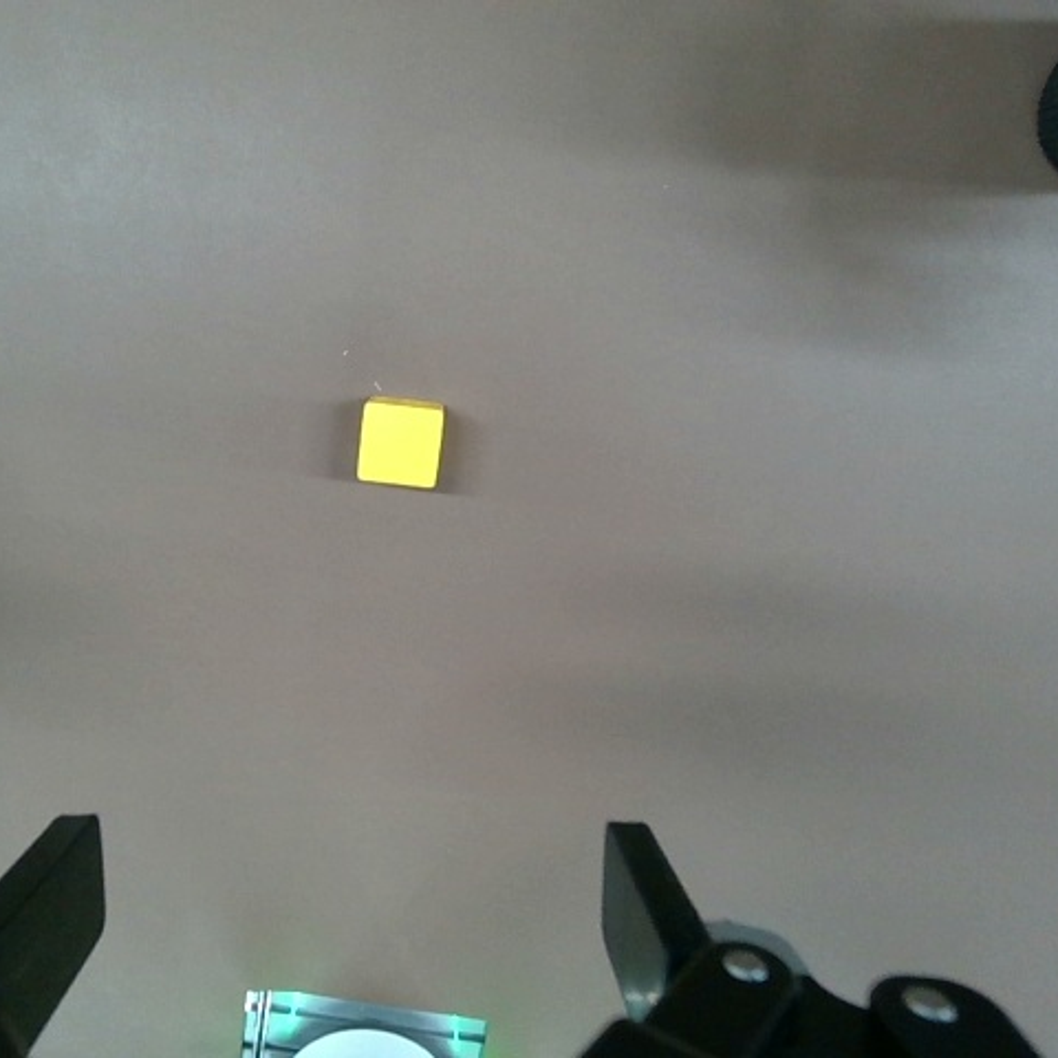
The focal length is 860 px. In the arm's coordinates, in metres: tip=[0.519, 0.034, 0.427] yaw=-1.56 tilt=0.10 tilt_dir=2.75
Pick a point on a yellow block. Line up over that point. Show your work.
Yellow block: pixel (400, 441)
Where the gripper would land: (419, 489)
Gap right in the picture ≈ -0.010 m
Gap up in the picture ≈ 0.038 m
Picture right, in the arm's axes = (cos(yaw), sin(yaw)) = (cos(-1.56), sin(-1.56)) = (0.011, -1.000)
Picture up, in the arm's axes = (-sin(yaw), cos(yaw)) = (1.000, 0.011)
Move = gap right * picture right + gap up * picture up = -0.010 * (0.011, -1.000) + 0.038 * (1.000, 0.011) = (0.038, 0.010) m
New position = tip + move = (0.519, 0.034) + (0.038, 0.010) = (0.557, 0.044) m
Length of the move = sqrt(0.038^2 + 0.010^2) = 0.039 m
Lined up to begin with (within 0.02 m)? 0.039 >= 0.02, so no
